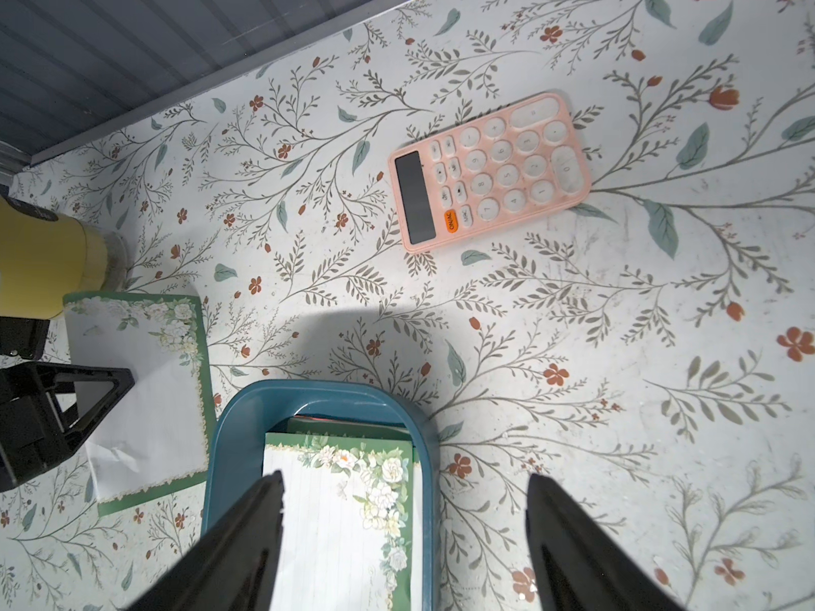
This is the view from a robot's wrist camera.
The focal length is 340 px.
The pink calculator at (491, 169): how long in m? No need to be exact.
approx. 0.14 metres
need width of the pink calculator at (491, 169)
Report lengths in m. No need to be exact.
approx. 0.09 metres
Camera-wise, the yellow cup at (23, 254) or the stationery paper at (336, 530), which is closer?
the stationery paper
